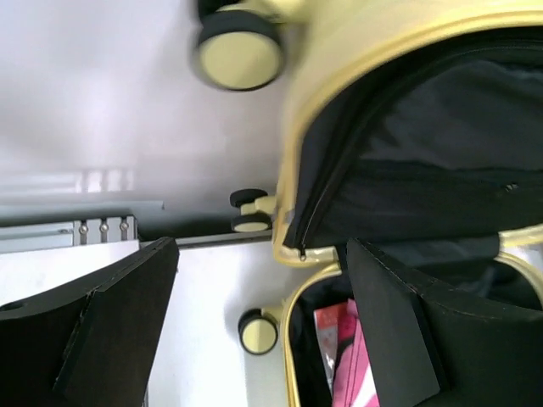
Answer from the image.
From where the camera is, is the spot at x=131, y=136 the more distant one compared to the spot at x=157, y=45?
Yes.
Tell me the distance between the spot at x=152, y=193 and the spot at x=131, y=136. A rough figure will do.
19 cm.
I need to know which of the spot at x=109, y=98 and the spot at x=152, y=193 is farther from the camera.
The spot at x=152, y=193.
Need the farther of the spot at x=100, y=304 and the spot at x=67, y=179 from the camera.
The spot at x=67, y=179.
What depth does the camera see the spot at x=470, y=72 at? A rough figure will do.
15 cm.
